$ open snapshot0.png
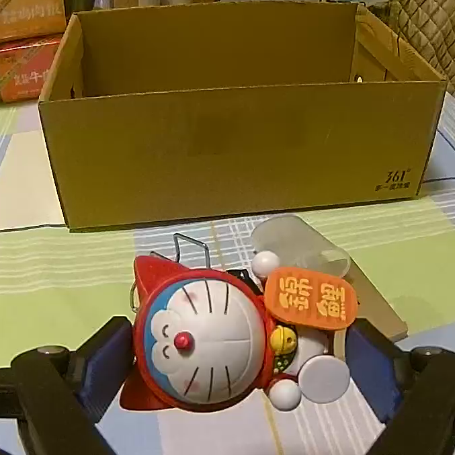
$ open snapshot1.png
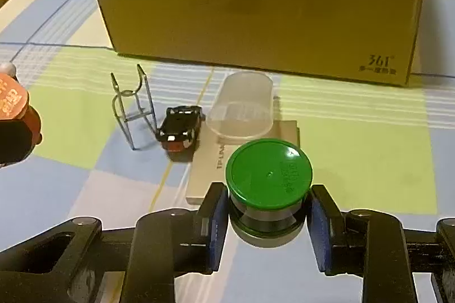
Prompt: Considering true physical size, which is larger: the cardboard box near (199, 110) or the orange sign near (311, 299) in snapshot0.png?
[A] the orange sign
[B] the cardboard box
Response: [B]

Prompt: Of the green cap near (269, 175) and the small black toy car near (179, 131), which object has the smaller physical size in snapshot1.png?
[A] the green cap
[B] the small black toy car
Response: [A]

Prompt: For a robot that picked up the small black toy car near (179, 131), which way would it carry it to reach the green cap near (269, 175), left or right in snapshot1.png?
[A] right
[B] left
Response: [A]

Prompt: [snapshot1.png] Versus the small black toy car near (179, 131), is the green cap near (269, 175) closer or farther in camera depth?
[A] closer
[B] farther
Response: [A]

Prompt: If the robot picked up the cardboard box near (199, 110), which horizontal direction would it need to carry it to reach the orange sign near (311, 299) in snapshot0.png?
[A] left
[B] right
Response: [B]

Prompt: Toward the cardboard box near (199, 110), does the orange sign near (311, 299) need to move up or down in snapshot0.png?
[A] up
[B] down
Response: [A]

